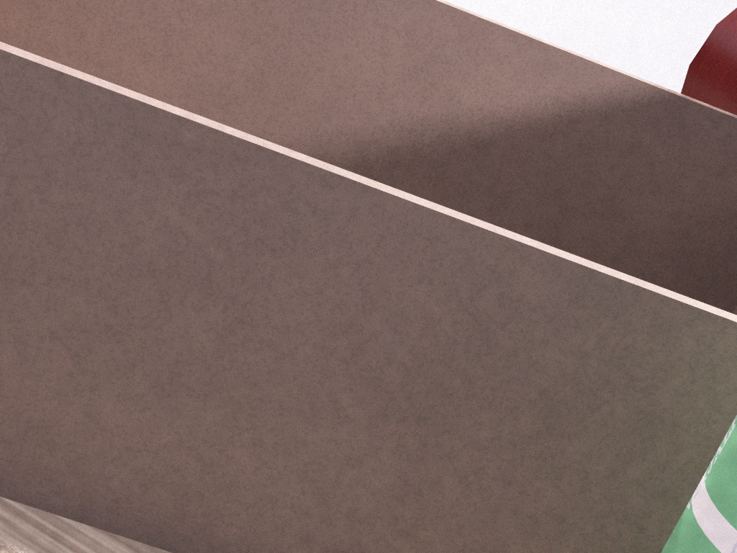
Question: Who's closer to the camera, the surface at x=513, y=19 or the surface at x=235, y=426? Tell me briefly.
Answer: Looks like the surface at x=235, y=426.

Question: distance the surface at x=19, y=425 and the surface at x=715, y=209
Report lengths in millimeters. Tell me briefly.
Answer: Roughly 353 mm.

Question: Depth check: is the surface at x=715, y=209 in front of the surface at x=509, y=443 from the camera's point of view?
Answer: Nope.

Question: I'm trying to tell which is farther from the camera, the surface at x=648, y=363 or the surface at x=274, y=134. Tell me briefly.
Answer: The surface at x=274, y=134, by depth.

